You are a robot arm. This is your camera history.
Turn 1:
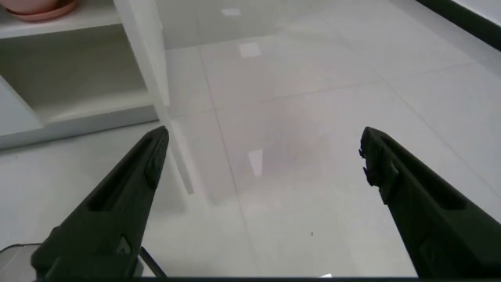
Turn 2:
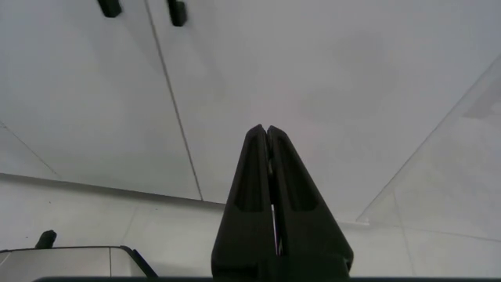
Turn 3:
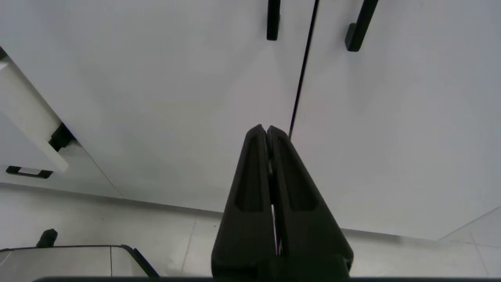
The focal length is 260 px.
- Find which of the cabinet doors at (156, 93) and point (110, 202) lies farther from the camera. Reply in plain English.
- Ranking the cabinet doors at (156, 93) and point (110, 202) by depth, the farther comes out as point (110, 202).
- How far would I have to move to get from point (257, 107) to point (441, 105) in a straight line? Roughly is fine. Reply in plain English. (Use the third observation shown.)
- A straight line from point (257, 107) to point (441, 105) would be 204 millimetres long.
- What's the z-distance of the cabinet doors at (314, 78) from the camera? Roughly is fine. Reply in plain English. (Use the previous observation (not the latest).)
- The cabinet doors at (314, 78) sit 318 millimetres from the camera.
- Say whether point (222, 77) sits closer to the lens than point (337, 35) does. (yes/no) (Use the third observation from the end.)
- Yes
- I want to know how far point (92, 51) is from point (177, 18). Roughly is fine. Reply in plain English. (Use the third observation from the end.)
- The distance of point (92, 51) from point (177, 18) is about 394 millimetres.
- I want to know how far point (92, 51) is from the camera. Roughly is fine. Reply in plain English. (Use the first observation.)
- Seen from the camera, point (92, 51) lies at a depth of 1039 millimetres.
